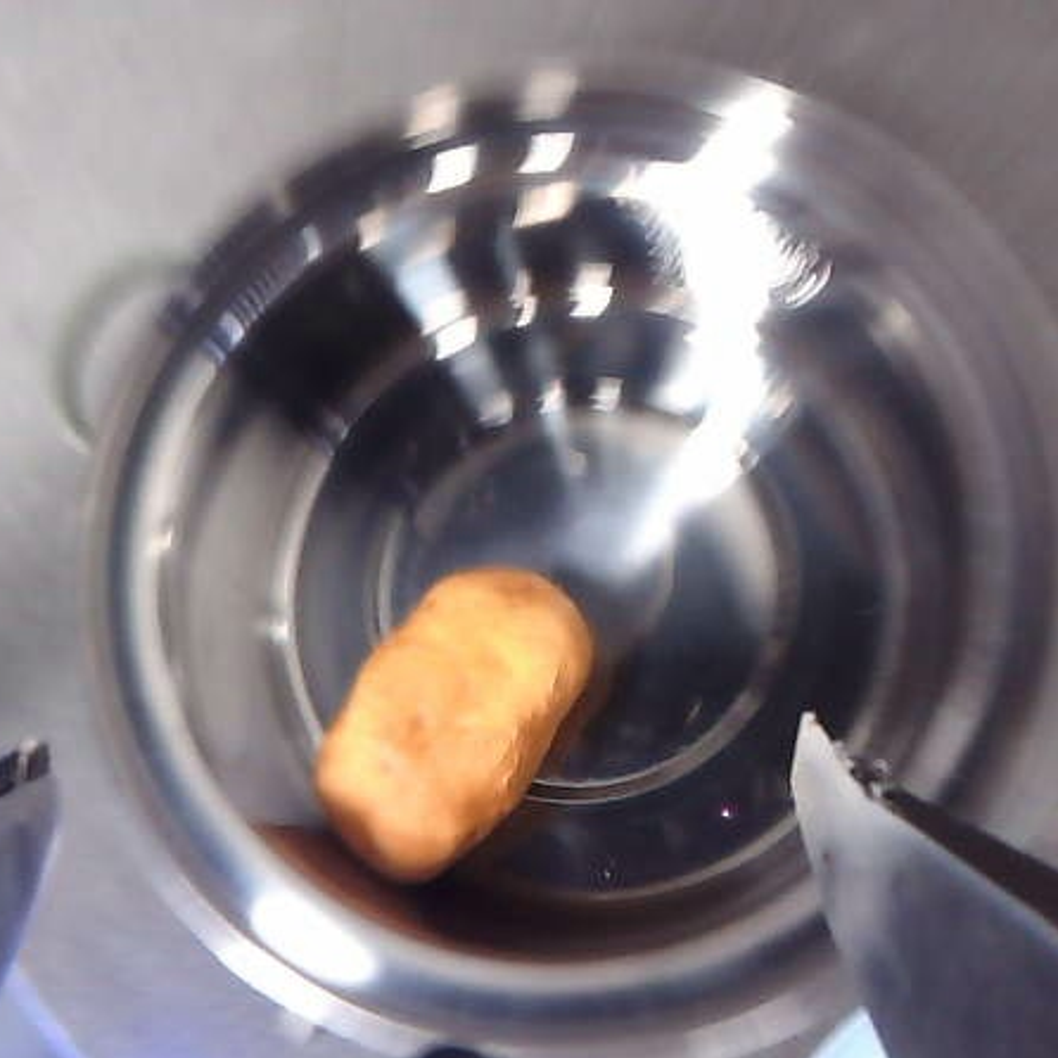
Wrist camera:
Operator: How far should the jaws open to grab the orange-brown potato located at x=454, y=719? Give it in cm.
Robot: 5.6
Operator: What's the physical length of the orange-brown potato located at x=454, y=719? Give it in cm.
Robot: 9.1
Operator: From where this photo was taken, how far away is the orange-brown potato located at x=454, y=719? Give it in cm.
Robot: 27.8
